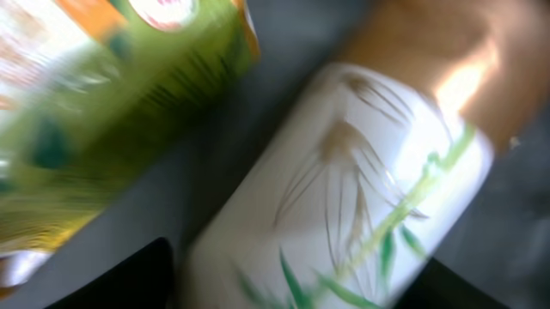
<question>How much should the hand move in the plane perpendicular to the gripper's axis to point right at the green packet at (117, 64)? A rough figure will do.</question>
<answer>Left 4 cm; up 6 cm.</answer>
